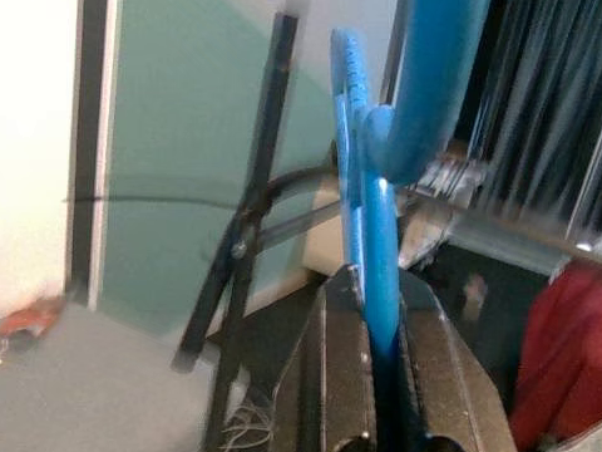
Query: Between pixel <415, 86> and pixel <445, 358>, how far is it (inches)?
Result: About 1.6 inches
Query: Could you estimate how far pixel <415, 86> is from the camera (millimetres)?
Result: About 61 millimetres
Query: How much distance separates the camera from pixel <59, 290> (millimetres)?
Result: About 1198 millimetres
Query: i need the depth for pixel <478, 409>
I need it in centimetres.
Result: About 6.9 centimetres
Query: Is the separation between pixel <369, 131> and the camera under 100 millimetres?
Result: Yep
